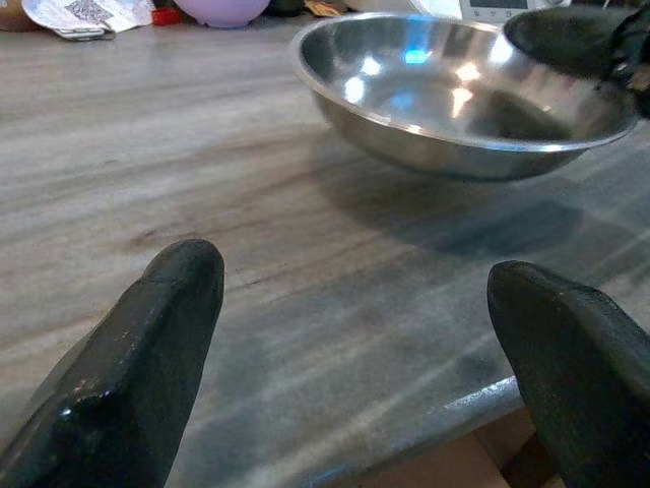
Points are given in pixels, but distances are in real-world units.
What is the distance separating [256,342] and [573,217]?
0.582 ft

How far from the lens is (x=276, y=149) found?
0.813ft

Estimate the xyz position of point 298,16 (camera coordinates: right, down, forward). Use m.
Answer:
(-0.044, -0.313, 0.571)

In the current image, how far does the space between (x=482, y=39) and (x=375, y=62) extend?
65 mm

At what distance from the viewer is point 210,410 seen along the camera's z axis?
119 mm

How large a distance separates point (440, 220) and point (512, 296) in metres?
0.114

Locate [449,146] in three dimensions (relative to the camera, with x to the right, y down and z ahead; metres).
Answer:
(0.043, -0.034, 0.148)

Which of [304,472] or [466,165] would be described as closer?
[304,472]

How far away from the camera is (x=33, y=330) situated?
135 mm

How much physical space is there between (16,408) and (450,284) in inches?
5.90

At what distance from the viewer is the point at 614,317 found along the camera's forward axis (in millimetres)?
69

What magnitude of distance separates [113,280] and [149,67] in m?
0.272

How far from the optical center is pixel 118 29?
0.441 metres

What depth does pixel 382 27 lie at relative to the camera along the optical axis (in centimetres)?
24.5

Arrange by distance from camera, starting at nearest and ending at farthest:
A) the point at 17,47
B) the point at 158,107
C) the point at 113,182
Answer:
the point at 113,182
the point at 158,107
the point at 17,47

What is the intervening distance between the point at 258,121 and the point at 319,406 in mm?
209

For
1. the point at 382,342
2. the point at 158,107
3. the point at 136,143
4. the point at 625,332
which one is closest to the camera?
the point at 625,332

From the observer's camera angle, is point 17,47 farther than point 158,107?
Yes

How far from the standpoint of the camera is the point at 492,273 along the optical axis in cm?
10.2

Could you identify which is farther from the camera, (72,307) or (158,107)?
(158,107)

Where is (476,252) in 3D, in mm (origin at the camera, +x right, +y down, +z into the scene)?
(66, 5, 186)

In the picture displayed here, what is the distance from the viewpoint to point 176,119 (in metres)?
0.274

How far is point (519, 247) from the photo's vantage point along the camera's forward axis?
191 millimetres
